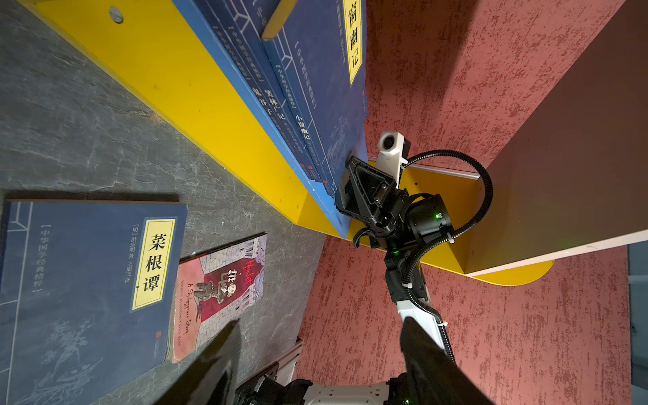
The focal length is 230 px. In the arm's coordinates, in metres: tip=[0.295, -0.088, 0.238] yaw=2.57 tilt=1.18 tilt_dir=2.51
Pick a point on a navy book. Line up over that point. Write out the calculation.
Navy book: at (91, 256)
Where the gripper would land: (37, 214)
Error right in the image ≈ 0.012 m
Error up in the image ≈ -0.046 m
Image right, in the arm's axes = (cos(yaw), sin(yaw)) = (cos(2.57), sin(2.57)) = (-0.841, 0.541)
Image up, in the arm's axes = (-sin(yaw), cos(yaw)) = (-0.541, -0.841)
Move = error right × image right + error up × image up = 0.012 × (-0.841, 0.541) + (-0.046) × (-0.541, -0.841) = (0.015, 0.045) m
New position = tip + move = (0.295, -0.088) + (0.015, 0.045) = (0.310, -0.043) m
Distance to move = √(0.015² + 0.045²) = 0.047 m
Lined up before the move (within 0.02 m)? 0.047 ≥ 0.02, so no
